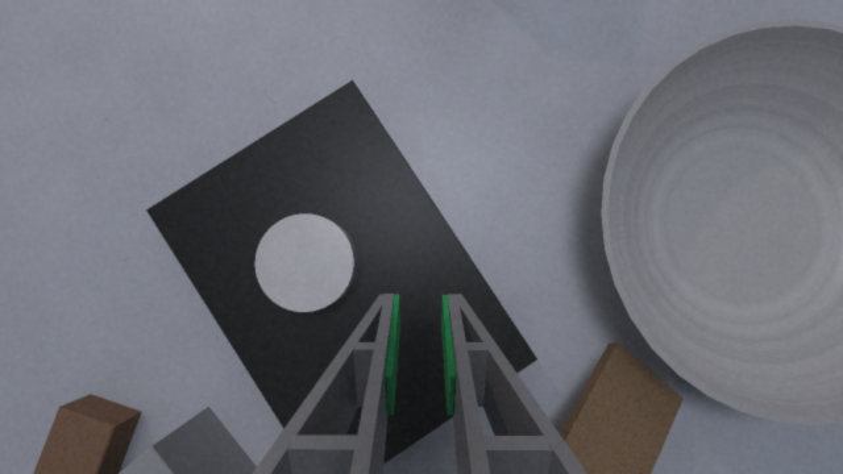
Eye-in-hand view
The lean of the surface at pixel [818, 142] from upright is 60 degrees.
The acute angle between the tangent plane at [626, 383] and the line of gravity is 69 degrees.
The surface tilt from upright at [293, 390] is 90 degrees.
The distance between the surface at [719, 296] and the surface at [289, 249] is 22.3 centimeters.
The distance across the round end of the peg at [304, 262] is 4.6 centimeters.
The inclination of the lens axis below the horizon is 87 degrees.
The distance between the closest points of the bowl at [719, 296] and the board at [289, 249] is 4.9 centimeters.
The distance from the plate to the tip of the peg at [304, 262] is 1.4 centimeters.
